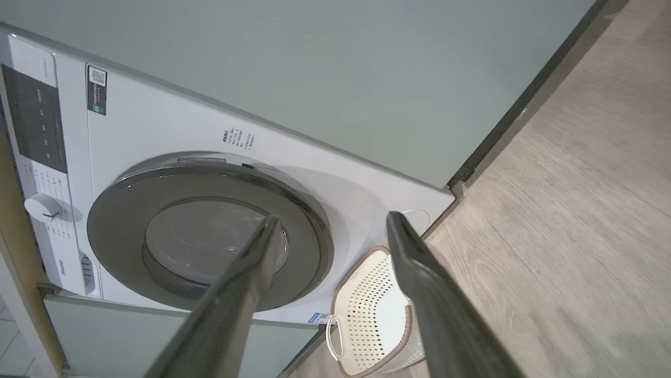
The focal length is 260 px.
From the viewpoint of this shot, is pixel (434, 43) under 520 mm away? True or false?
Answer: true
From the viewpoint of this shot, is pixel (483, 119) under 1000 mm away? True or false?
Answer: true
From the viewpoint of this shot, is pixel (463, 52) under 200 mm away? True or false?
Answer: false
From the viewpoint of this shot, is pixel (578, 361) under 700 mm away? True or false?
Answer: true
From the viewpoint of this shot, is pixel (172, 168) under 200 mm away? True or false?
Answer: false
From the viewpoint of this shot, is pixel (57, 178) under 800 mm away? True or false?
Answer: true
